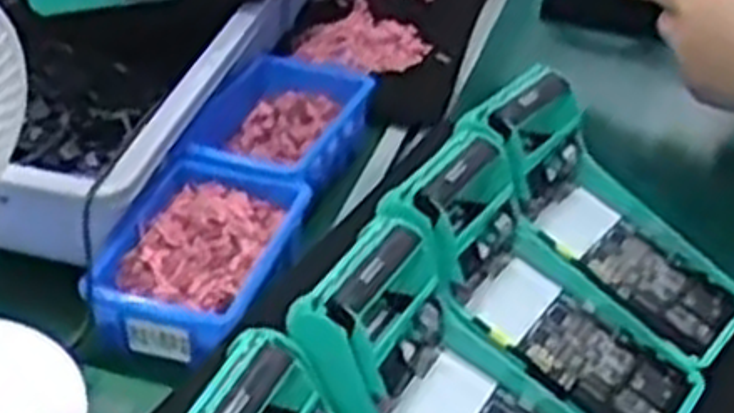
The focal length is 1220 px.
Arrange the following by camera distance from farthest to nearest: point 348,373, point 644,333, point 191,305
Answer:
point 191,305, point 644,333, point 348,373

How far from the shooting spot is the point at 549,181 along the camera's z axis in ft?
2.186

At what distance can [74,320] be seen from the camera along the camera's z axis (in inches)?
29.14

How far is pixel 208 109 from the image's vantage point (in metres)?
0.809

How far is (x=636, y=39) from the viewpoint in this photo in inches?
38.23

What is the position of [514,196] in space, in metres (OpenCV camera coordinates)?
(0.073, -0.005, 0.616)

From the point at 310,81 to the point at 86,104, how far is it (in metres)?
0.166

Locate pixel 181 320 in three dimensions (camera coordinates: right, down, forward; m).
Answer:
(-0.104, 0.064, 0.677)

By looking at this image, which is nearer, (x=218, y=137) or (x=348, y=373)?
(x=348, y=373)

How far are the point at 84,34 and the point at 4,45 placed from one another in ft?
1.326

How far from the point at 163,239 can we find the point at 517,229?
235mm

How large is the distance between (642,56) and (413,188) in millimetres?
481

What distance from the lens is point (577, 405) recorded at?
0.570 metres

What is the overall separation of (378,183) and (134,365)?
0.265 m

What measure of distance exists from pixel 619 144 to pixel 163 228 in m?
0.360

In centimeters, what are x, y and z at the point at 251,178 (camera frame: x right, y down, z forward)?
(-7.5, -1.8, 78.4)

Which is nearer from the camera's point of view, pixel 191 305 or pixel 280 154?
pixel 191 305

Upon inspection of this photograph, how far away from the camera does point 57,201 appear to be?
0.719 metres

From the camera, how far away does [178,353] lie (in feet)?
2.295

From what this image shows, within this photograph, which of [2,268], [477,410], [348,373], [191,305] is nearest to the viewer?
[348,373]

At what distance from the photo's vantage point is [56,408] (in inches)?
24.33

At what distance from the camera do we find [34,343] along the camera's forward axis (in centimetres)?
64.3
